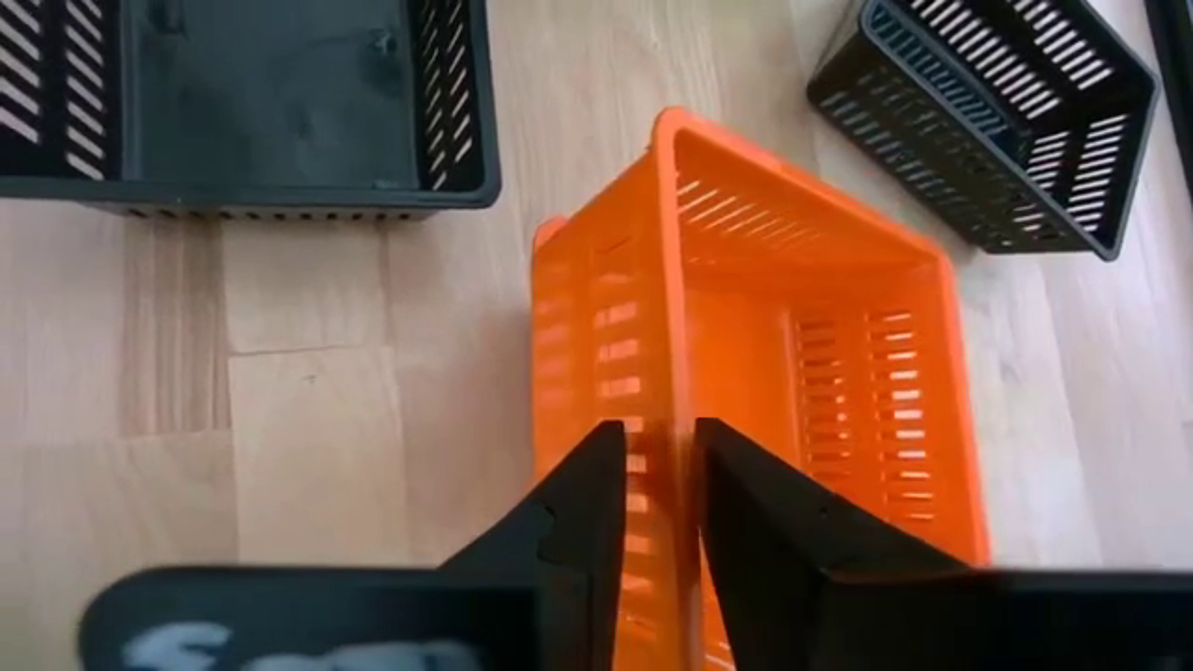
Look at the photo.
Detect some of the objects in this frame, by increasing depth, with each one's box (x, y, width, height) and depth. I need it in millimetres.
1. black plastic basket: [0, 0, 501, 220]; 173 mm
2. black plastic basket: [807, 0, 351, 261]; 318 mm

